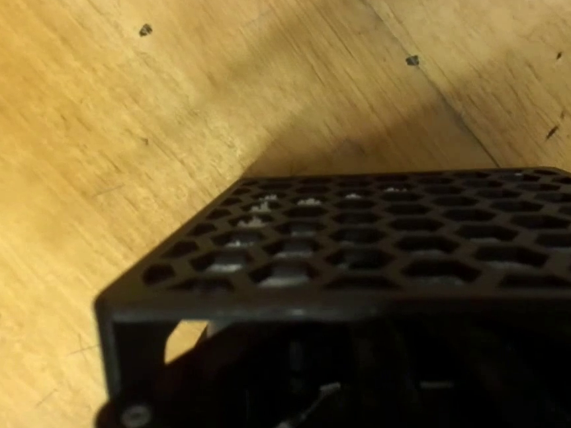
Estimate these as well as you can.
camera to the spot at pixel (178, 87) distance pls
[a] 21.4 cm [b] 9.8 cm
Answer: a
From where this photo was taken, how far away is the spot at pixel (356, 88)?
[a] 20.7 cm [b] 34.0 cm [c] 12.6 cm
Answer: a
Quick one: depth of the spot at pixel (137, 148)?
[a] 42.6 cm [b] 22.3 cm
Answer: b
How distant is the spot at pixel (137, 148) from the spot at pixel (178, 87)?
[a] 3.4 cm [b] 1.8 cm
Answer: a
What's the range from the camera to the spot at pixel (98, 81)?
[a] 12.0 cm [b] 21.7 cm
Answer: b
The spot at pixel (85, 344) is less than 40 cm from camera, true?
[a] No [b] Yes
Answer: b
